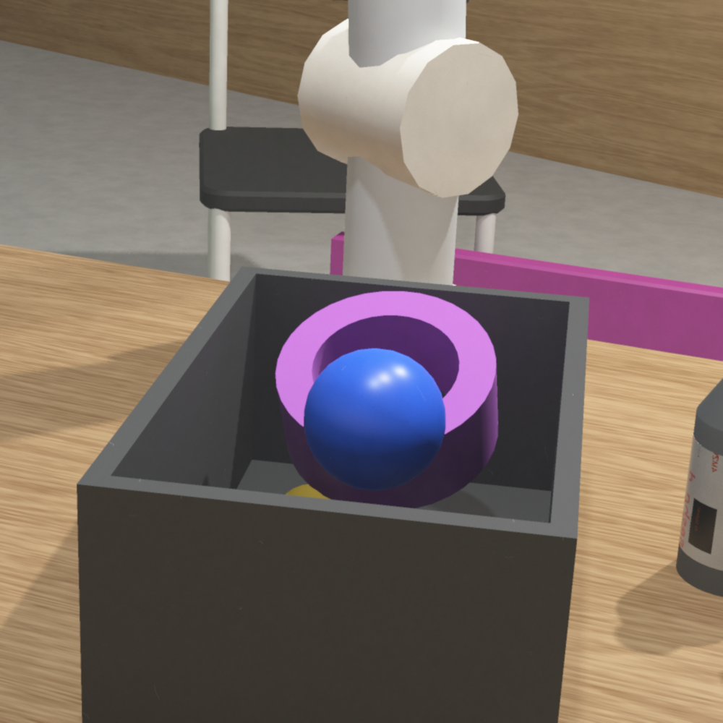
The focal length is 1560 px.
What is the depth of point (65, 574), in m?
0.801
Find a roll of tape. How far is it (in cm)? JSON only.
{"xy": [426, 343], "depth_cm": 83.4}
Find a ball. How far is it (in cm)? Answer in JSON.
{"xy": [374, 419], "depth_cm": 70.0}
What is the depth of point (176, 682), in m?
0.653
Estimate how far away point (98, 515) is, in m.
0.630
